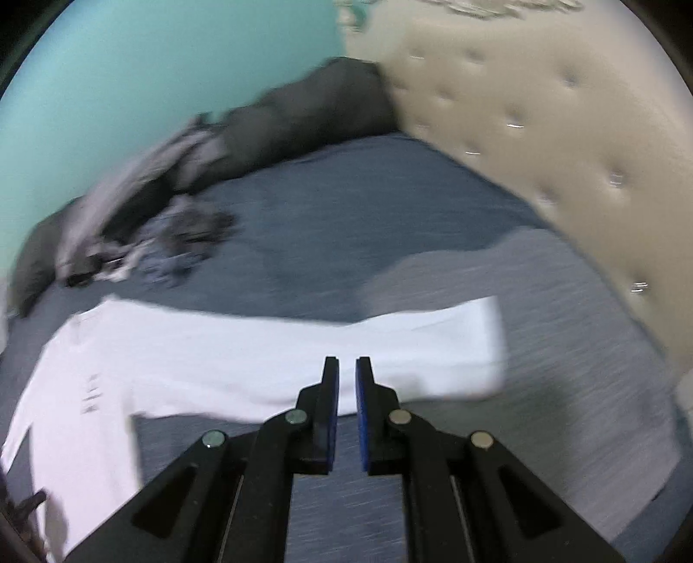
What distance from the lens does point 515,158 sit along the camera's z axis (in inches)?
12.73

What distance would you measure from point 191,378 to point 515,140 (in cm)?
58.0

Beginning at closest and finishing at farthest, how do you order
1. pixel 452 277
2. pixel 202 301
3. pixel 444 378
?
pixel 444 378, pixel 452 277, pixel 202 301

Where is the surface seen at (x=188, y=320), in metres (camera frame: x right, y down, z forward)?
(-0.237, 0.034, 0.349)

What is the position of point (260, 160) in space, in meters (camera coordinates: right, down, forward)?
(-0.233, -0.371, 0.629)

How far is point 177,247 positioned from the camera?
429 millimetres

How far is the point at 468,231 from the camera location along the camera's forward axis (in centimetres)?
35.2

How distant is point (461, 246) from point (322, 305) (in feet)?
0.672

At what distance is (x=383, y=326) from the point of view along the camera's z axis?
0.756 ft

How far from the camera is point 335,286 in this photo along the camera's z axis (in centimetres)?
34.7

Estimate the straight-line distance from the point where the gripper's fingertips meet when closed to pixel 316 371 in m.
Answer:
0.123

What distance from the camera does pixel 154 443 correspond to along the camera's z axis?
23.8 centimetres

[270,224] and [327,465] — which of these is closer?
[327,465]

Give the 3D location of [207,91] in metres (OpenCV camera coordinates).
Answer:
(-0.525, -0.780, 0.677)

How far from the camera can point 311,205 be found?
488 millimetres

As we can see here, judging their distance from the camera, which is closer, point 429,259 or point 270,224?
point 429,259

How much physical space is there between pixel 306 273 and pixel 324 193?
223 millimetres

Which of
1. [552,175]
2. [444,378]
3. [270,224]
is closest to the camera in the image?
[444,378]

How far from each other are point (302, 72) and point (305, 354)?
1045 mm

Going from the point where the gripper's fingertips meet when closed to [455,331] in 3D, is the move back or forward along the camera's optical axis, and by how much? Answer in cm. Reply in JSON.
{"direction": "forward", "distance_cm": 6.9}

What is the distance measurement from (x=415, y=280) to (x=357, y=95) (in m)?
0.583

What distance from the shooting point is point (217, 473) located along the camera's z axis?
0.054 meters

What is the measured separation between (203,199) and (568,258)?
764 millimetres

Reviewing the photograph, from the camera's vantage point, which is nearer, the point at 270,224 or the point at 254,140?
the point at 270,224

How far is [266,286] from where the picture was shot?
37.4cm

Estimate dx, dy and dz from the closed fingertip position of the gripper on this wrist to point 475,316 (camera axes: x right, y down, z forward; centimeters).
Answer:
(10.4, -2.1, 7.0)

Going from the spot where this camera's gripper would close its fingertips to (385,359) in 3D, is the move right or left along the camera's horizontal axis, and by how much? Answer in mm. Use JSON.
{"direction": "right", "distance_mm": 30}
